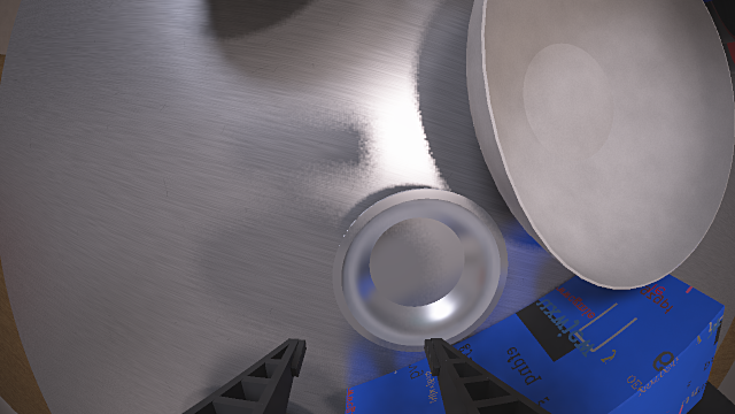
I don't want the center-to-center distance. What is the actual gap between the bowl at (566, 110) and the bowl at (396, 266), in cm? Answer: approximately 1.4 cm
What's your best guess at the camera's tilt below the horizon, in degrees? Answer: approximately 78 degrees
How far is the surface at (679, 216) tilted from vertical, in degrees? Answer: approximately 14 degrees
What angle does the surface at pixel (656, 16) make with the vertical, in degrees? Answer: approximately 29 degrees
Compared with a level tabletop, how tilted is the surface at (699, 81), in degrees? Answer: approximately 74 degrees
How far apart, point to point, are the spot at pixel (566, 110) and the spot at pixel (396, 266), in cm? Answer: approximately 13.3 cm
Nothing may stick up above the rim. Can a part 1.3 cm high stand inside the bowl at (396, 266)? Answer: yes
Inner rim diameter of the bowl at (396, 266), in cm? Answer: approximately 7.9 cm
